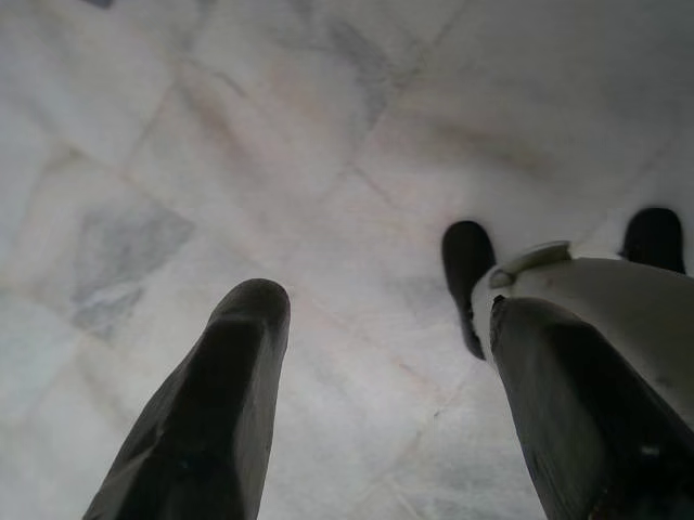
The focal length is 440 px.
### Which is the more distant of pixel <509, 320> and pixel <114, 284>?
Pixel <114, 284>

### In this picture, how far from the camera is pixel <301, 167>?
About 63.6 cm

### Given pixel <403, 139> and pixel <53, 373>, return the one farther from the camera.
Pixel <53, 373>

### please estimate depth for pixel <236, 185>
About 65.1 cm

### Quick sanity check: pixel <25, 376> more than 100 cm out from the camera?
No

